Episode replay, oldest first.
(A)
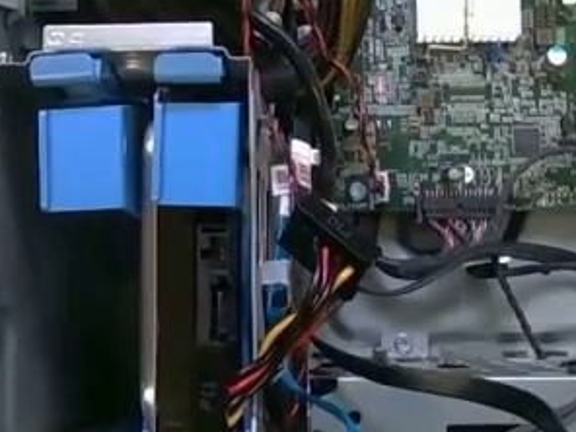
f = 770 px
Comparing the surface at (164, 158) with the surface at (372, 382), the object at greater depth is the surface at (372, 382).
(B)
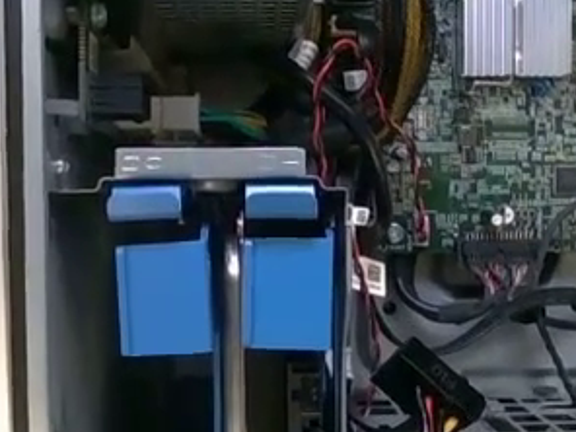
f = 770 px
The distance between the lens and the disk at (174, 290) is 0.179 meters.
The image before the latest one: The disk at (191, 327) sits 0.196 meters from the camera.
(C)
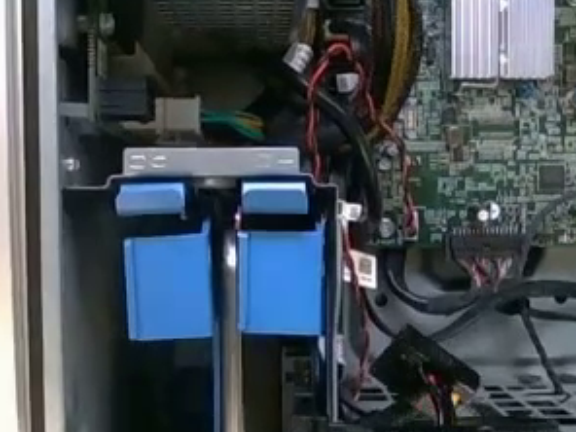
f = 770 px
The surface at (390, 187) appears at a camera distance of 0.333 meters.
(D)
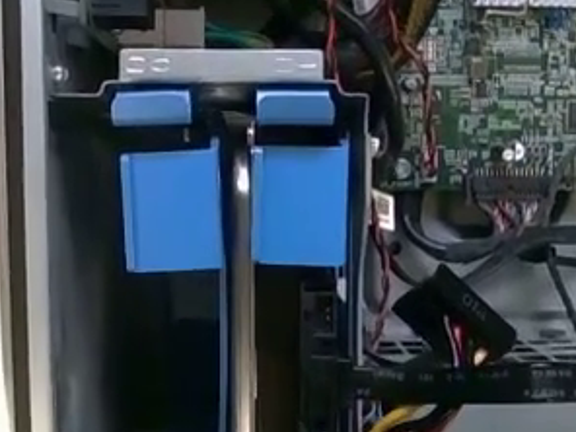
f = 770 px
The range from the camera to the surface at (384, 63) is 0.227 meters.
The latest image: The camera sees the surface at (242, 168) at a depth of 0.178 meters.
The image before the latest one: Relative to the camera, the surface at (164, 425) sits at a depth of 0.314 meters.
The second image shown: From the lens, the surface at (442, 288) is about 0.327 meters away.
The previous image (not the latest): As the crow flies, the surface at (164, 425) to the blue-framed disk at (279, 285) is 0.146 meters.
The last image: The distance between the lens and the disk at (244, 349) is 0.180 meters.
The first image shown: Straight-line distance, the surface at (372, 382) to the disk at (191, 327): 0.071 meters.
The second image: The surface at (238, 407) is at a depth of 0.187 meters.
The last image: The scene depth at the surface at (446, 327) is 0.217 meters.
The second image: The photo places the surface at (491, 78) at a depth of 0.318 meters.
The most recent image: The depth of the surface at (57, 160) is 0.163 meters.
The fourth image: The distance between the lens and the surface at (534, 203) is 0.310 meters.
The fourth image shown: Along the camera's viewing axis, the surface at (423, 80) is 0.306 meters out.
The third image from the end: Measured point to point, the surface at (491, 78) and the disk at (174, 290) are 0.192 meters apart.
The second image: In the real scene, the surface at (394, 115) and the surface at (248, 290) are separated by 0.111 meters, point to point.
